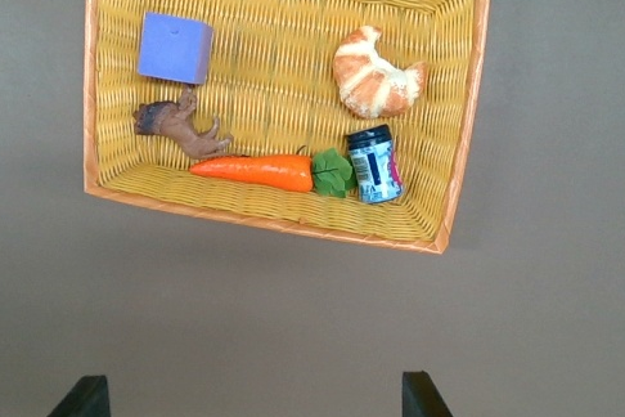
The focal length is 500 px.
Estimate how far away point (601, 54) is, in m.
0.527
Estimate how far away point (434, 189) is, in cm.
52.3
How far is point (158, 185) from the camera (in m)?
0.554
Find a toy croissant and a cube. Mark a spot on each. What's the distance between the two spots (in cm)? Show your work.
Toy croissant: pixel (378, 90), depth ≈ 51.1 cm
Cube: pixel (175, 45), depth ≈ 50.5 cm
Gap across the image ≈ 21.2 cm
Depth gap = 51.1 − 50.5 = 0.6 cm
Total distance = √(gap across the image² + depth gap²) = √(21.2² + 0.6²) = 21.2 cm
